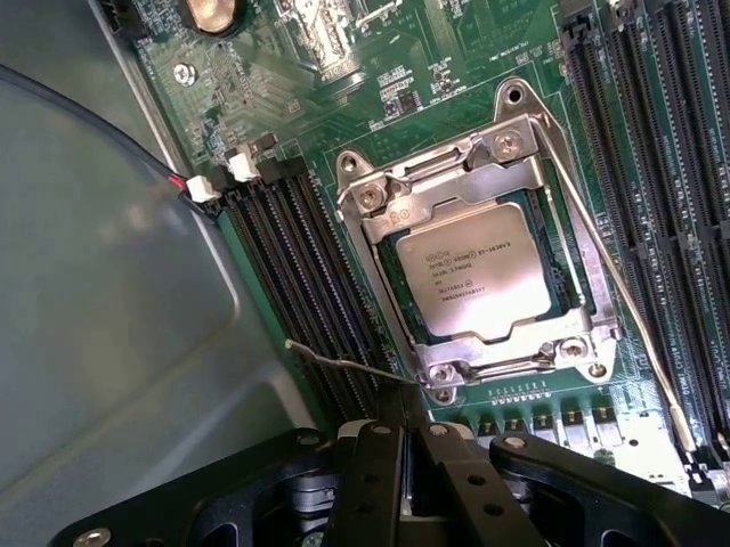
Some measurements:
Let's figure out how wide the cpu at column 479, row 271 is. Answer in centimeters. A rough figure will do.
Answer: About 4cm
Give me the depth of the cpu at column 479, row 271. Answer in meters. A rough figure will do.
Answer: About 0.15m
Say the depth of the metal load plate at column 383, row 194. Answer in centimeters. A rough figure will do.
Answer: About 15cm
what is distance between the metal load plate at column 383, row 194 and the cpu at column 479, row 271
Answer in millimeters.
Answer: About 41mm
